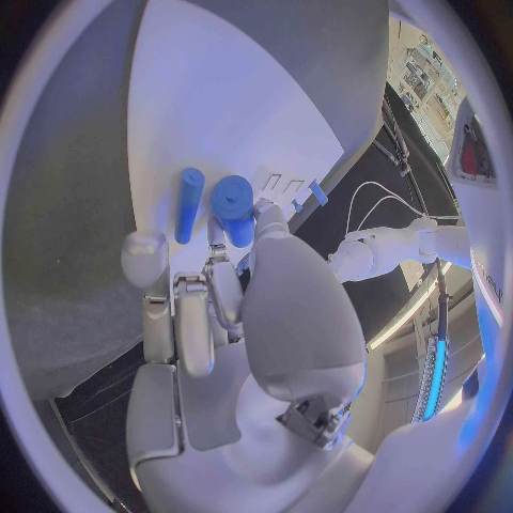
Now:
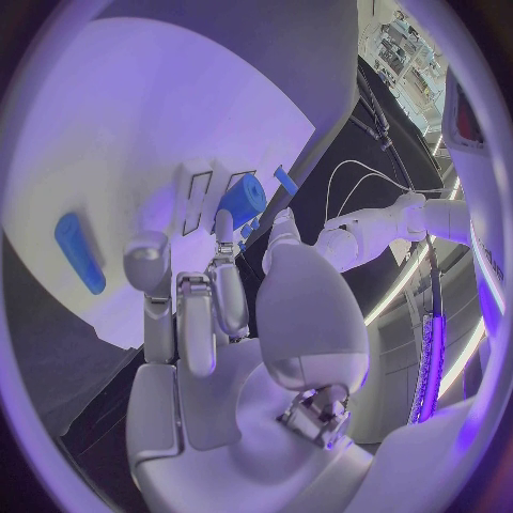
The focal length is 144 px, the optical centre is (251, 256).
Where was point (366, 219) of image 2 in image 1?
[382, 236]
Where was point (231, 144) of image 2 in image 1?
[291, 158]
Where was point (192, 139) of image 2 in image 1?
[274, 149]
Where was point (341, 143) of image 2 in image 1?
[364, 164]
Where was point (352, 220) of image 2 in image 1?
[369, 235]
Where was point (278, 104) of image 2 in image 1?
[324, 133]
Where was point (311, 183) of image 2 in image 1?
[334, 198]
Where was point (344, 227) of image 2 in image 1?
[362, 240]
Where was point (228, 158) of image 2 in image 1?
[286, 167]
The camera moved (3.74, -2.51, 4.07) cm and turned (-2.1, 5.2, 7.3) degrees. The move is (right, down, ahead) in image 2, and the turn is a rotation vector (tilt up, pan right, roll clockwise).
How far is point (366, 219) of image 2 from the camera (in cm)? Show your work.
Same point in image 1: (382, 236)
Lens distortion: too large to triangulate
Depth by eye ~ 28.1 cm
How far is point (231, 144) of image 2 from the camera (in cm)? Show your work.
Same point in image 1: (291, 158)
Lens distortion: too large to triangulate
Depth by eye ~ 10.8 cm
